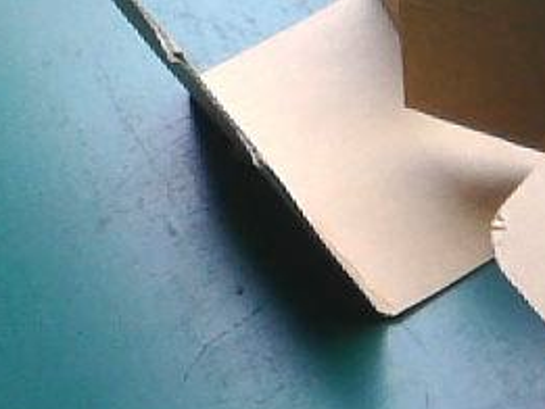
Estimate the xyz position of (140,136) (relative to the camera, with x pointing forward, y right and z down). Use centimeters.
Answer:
(47.5, -6.0, -3.1)

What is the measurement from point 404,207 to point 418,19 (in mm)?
72

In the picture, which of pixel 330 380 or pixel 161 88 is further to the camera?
pixel 161 88

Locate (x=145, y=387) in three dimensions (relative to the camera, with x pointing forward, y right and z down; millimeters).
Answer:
(371, -46, 66)

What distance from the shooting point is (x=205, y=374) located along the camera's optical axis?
1.207ft

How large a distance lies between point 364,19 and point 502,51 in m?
0.139

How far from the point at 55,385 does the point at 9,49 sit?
0.778 feet

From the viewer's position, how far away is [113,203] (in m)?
0.447

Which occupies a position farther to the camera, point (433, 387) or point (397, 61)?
point (397, 61)

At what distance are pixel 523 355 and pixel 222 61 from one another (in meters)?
0.227

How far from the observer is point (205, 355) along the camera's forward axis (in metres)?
0.374

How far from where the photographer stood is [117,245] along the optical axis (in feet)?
1.401

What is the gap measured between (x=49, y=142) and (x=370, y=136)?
0.156 m

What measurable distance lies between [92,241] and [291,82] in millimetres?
117

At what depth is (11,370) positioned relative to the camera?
15.50 inches

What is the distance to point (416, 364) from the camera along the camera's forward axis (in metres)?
0.347

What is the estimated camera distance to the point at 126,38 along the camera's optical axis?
536mm

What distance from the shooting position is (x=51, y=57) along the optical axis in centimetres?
54.1

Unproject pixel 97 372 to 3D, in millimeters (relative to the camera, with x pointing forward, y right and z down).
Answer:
(382, -65, 62)

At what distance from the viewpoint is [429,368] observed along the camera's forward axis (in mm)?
345
